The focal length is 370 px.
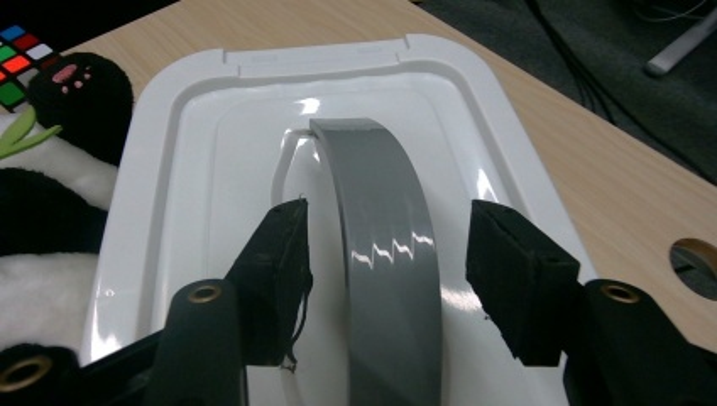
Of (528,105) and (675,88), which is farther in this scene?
(675,88)

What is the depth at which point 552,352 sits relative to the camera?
0.077 m

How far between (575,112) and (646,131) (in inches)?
44.72

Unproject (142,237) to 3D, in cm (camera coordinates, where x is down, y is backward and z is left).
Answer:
(1.7, -17.9, 10.5)

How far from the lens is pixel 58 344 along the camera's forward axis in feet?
0.510

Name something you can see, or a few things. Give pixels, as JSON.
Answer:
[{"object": "grey handle", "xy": [381, 246]}]

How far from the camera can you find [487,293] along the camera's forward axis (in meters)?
0.092

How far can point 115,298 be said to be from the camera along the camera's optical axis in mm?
163

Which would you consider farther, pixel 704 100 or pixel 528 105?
pixel 704 100

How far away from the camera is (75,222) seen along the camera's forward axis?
0.186 meters

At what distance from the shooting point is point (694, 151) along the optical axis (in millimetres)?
1165

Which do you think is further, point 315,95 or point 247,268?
point 315,95

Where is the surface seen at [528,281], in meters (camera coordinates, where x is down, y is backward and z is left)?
(0.016, -0.074, -0.034)

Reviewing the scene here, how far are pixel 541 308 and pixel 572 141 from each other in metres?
0.315

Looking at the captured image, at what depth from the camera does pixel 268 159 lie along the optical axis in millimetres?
219

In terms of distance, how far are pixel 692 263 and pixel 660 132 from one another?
1194mm

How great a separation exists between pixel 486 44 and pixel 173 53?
4.226 ft

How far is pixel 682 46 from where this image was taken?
1355 millimetres
